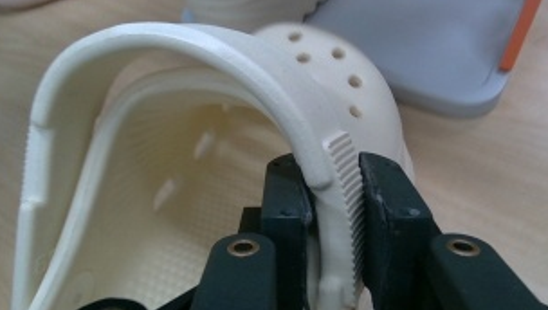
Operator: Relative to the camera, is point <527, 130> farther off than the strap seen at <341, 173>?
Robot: yes
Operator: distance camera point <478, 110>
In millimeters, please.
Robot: Somewhere near 213 mm.
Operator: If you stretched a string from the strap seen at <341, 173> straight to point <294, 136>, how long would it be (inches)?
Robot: It comes to 0.5 in.
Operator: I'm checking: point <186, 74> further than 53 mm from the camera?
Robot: yes
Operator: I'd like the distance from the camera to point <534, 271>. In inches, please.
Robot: Around 6.5 in.
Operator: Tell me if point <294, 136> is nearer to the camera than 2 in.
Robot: no
